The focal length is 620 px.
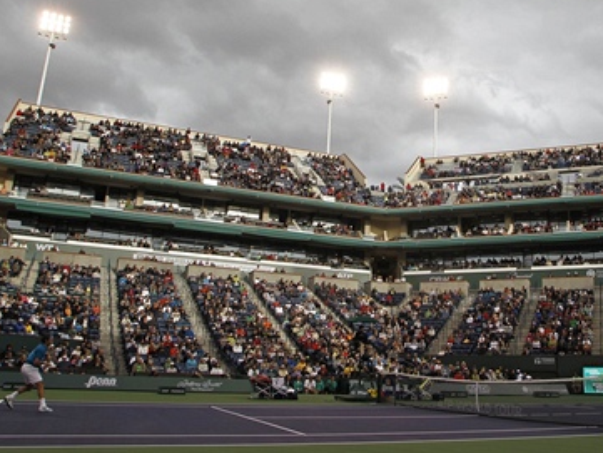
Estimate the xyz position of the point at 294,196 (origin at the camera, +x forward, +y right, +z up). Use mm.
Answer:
(54315, -472, 2590)

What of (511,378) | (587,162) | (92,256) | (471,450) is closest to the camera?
(471,450)

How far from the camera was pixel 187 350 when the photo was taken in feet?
119

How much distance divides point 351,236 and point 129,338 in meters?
24.3

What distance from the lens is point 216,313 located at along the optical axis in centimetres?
4144

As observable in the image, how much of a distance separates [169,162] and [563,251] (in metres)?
34.1

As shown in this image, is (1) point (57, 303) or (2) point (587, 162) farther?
(2) point (587, 162)

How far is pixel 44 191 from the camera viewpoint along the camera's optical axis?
49.8m

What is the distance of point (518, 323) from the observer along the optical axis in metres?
43.3

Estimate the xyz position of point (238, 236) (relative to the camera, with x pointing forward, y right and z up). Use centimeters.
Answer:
(5343, -516, -83)

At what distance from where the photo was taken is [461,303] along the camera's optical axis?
48.5 metres

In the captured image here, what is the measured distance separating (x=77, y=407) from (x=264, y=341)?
1902 cm

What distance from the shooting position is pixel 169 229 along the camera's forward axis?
52056 millimetres

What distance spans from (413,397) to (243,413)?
877 centimetres

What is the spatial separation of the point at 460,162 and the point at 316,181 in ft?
54.4

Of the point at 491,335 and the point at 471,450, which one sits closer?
the point at 471,450

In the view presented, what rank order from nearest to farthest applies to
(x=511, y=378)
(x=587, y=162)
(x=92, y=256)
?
(x=511, y=378), (x=92, y=256), (x=587, y=162)

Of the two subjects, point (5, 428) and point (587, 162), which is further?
point (587, 162)

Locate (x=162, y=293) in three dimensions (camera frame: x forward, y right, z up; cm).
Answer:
(4371, -915, -448)

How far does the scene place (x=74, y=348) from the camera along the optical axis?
111 ft

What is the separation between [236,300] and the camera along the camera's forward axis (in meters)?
44.0

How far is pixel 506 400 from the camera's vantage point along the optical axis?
76.9ft

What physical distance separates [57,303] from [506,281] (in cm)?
3250
